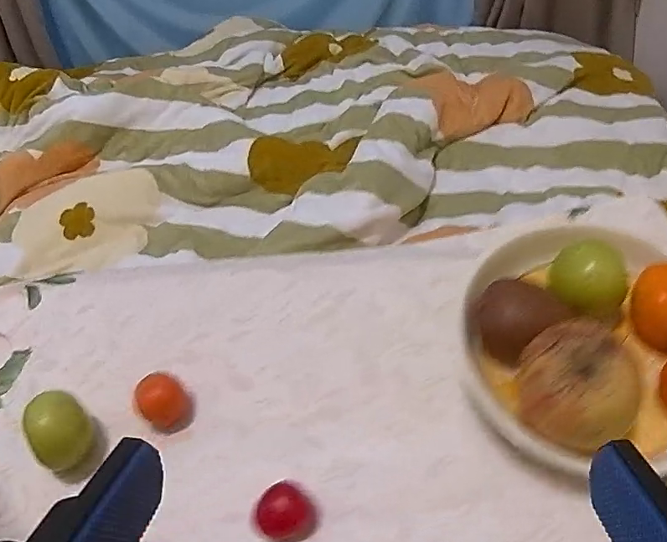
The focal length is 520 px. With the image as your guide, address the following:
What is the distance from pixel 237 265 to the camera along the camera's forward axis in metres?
0.42

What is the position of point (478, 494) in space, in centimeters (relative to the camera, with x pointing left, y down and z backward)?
(-8.1, 12.6, -26.3)

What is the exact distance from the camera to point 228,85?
1.04m

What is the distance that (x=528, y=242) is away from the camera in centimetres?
35.3

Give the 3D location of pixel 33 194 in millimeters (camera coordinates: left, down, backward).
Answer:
(564, -149, -842)

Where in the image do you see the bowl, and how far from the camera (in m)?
[485,391], 0.272 m

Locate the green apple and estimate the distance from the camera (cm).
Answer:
(58, 429), 28.1 cm

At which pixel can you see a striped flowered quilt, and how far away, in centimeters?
(288, 148), 78.4 centimeters

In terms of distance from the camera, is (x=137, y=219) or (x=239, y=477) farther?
(x=137, y=219)

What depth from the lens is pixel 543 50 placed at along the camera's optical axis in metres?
1.03

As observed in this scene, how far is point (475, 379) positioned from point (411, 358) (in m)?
0.06

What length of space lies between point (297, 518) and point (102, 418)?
0.17 m

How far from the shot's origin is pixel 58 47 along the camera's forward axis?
1.42 meters

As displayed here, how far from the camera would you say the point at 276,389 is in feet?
1.08

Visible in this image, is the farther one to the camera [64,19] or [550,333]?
[64,19]

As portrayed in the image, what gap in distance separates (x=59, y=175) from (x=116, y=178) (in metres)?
0.18

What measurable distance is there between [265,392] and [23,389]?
209 mm

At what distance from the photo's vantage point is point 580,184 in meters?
0.70

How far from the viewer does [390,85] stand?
94.2 cm

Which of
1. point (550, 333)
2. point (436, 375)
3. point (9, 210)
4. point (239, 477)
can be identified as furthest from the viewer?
point (9, 210)

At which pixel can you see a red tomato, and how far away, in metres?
(281, 510), 0.251 metres
